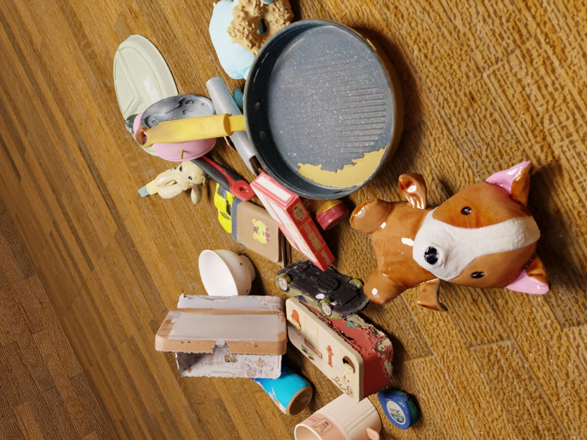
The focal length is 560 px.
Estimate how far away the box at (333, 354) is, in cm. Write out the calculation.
Edges: (290, 297), (385, 387)
Physical size ≈ 18.3 cm
Size in the image = √((385 − 290)² + (387 − 297)²) = 131 px
Depth = focal length × physical size ÷ size in the image = 560 × 18.3 ÷ 131 = 78.2 cm
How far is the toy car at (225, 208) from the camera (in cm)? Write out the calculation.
Edges: (216, 183), (231, 233)
Physical size ≈ 8.9 cm
Size in the image = √((231 − 216)² + (233 − 183)²) = 52 px
Depth = focal length × physical size ÷ size in the image = 560 × 8.9 ÷ 52 = 95.8 cm
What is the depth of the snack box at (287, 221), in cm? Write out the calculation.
Edges: (261, 172), (327, 267)
Physical size ≈ 15.4 cm
Size in the image = √((327 − 261)² + (267 − 172)²) = 116 px
Depth = focal length × physical size ÷ size in the image = 560 × 15.4 ÷ 116 = 74.3 cm
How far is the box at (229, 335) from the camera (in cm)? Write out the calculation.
Edges: (155, 336), (287, 339)
Physical size ≈ 20.4 cm
Size in the image = √((287 − 155)² + (339 − 336)²) = 132 px
Depth = focal length × physical size ÷ size in the image = 560 × 20.4 ÷ 132 = 86.5 cm
